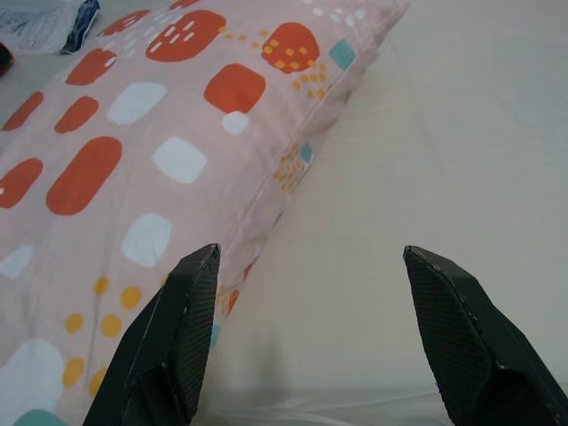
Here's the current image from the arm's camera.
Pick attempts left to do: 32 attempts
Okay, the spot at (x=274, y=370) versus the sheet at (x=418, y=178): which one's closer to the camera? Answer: the spot at (x=274, y=370)
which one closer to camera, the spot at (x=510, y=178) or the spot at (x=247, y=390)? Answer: the spot at (x=247, y=390)
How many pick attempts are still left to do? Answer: There are 32 pick attempts left to do.
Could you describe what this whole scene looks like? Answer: A pale pink pillow with red, white, yellow and teal shapes lies on the left, next to a broad, plain whitish surface. Two dark gripper fingers reach in from the bottom of the view. Part of a clear plastic package shows in the top left corner.
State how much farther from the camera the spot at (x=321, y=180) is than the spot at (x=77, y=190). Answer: ~0.151 m
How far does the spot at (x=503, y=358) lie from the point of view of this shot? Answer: ~0.066 m
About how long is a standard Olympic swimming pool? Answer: 50 metres
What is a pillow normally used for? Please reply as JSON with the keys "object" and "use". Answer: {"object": "pillow", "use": "supporting the head while sleeping or resting"}
